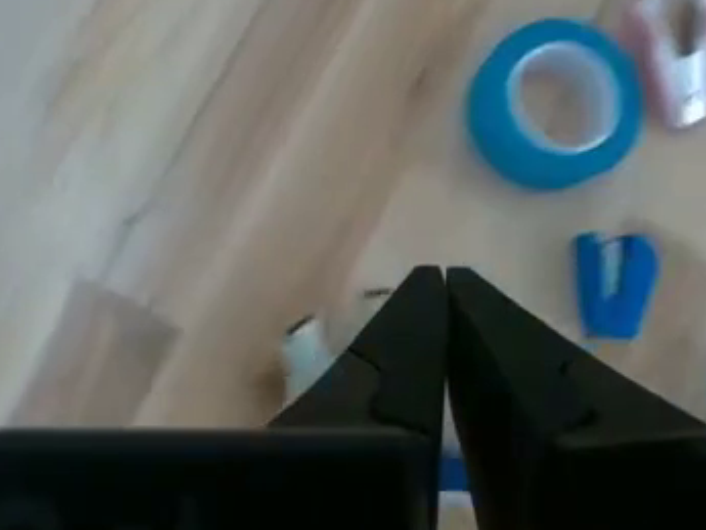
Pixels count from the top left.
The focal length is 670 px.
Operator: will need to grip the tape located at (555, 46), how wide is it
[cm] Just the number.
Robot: 6.5
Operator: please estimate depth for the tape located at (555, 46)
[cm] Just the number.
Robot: 24.6
